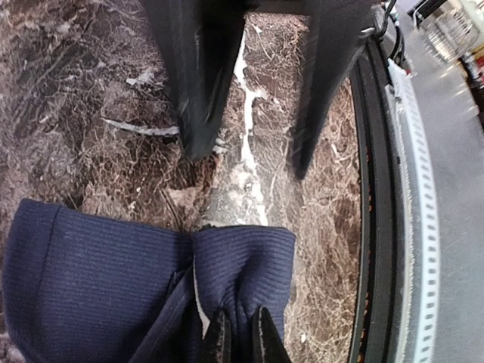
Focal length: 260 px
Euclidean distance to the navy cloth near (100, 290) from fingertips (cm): 6
